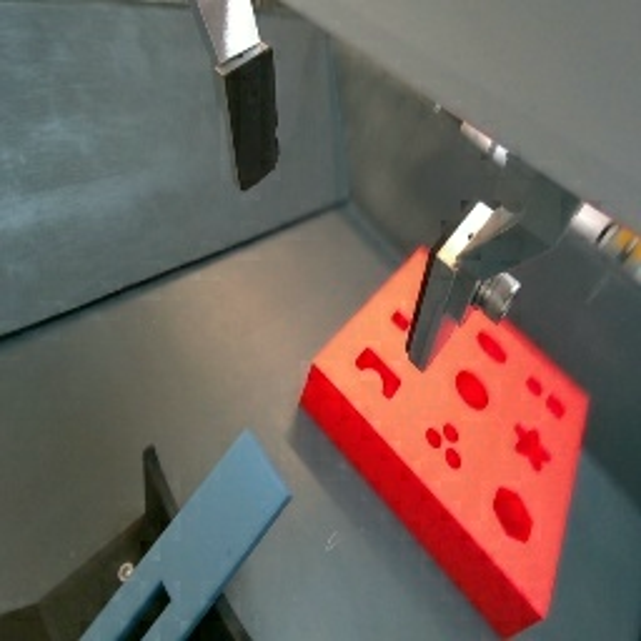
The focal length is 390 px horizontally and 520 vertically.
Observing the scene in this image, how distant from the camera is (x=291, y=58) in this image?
0.539m

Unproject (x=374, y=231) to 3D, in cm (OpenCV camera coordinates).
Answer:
(9.2, -10.0, 58.8)

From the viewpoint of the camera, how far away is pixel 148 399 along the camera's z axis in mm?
339

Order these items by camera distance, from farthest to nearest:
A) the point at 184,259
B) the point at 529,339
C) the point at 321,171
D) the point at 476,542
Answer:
1. the point at 321,171
2. the point at 529,339
3. the point at 184,259
4. the point at 476,542

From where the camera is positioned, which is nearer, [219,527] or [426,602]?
[219,527]

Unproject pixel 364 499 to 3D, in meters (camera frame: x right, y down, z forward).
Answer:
(0.046, 0.121, 0.350)

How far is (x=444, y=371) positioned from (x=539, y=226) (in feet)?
1.044

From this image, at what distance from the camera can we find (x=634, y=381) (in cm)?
42.5

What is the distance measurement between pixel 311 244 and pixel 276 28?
0.732 feet

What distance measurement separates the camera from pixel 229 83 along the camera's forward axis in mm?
137

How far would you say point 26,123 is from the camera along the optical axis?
33.6cm

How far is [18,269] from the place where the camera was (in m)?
0.330

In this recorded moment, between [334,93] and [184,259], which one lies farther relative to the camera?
[334,93]

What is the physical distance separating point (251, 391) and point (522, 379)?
11.46 inches

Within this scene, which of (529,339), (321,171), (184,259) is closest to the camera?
(184,259)

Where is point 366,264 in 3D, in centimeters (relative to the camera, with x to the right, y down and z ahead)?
(7.4, -5.8, 53.8)

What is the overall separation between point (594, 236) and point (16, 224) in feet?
1.920

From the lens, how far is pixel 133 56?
1.307 feet

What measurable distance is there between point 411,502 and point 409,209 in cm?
33.2

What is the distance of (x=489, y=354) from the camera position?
452 millimetres

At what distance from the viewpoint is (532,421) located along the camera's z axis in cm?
39.2

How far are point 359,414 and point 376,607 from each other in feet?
0.371

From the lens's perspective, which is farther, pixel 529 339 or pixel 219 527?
pixel 529 339
